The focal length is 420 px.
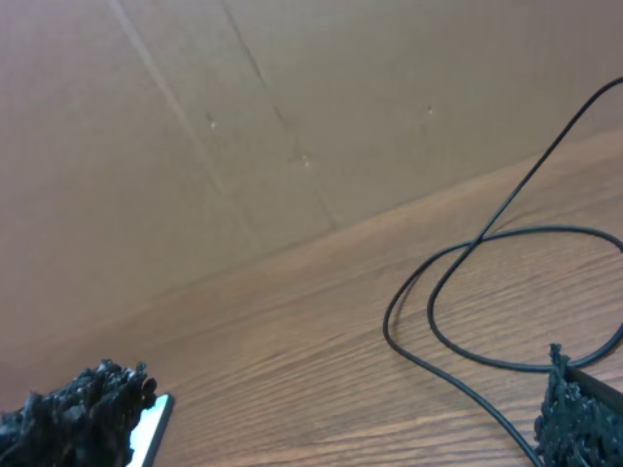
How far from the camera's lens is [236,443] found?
0.370m

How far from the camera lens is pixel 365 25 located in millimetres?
526

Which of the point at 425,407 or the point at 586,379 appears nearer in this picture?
the point at 586,379

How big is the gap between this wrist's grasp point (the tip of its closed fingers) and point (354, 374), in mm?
292

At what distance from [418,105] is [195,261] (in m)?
0.447

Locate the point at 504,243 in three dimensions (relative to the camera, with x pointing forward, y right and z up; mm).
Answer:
(425, 202, -10)

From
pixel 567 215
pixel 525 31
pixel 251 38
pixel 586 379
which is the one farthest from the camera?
pixel 251 38

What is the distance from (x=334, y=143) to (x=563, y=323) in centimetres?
39.3

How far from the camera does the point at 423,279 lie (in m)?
0.441

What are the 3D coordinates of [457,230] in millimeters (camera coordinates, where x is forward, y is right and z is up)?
(489, 174, 4)

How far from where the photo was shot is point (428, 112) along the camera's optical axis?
22.04 inches

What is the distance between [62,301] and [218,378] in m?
0.526

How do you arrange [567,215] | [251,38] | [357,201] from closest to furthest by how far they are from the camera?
[567,215] → [251,38] → [357,201]

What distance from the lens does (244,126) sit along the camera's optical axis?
2.027 feet

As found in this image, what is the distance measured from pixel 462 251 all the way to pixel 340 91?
274 millimetres

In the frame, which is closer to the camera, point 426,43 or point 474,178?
point 426,43

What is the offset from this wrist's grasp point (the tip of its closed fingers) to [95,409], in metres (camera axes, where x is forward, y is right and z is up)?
(-0.013, -0.048, 0.002)

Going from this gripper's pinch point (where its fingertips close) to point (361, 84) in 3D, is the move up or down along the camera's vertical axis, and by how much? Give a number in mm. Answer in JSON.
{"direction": "up", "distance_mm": 234}

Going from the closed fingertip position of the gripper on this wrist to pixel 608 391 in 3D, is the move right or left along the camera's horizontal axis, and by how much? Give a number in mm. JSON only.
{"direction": "right", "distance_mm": 47}

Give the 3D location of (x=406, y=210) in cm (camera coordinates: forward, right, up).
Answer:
(60.2, 13.9, 3.3)

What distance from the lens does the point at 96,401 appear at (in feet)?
0.269

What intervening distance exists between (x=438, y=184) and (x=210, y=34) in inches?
14.73

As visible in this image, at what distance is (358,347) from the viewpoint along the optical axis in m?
0.399

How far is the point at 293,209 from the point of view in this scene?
2.179 ft

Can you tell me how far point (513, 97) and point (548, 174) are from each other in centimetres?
11.4

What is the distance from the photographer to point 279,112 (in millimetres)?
598

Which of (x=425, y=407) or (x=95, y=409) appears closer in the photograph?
(x=95, y=409)
